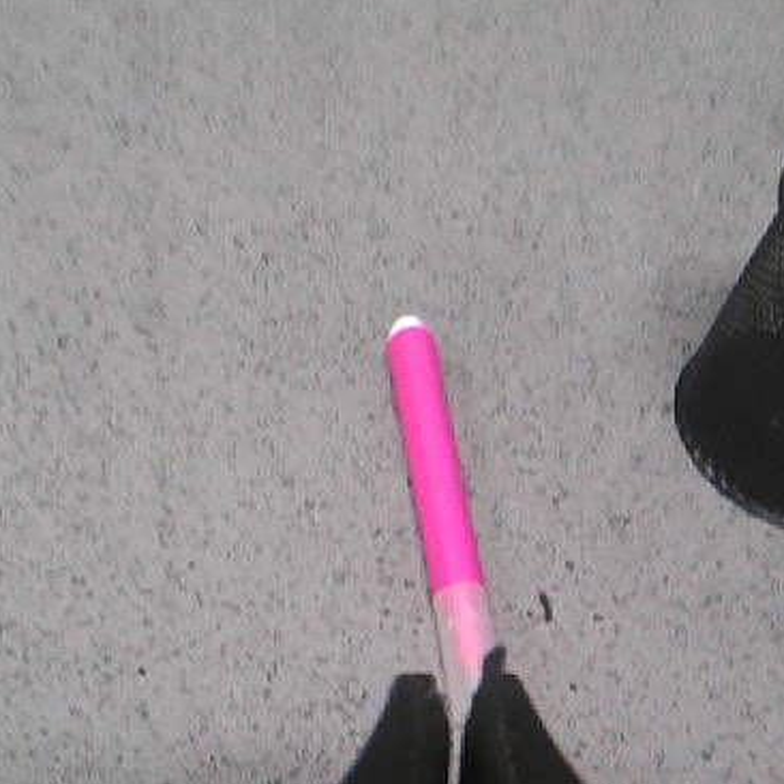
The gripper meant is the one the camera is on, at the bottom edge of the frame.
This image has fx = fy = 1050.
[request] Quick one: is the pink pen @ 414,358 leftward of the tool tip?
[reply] Yes
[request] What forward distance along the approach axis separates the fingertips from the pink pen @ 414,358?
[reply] 22.1 centimetres
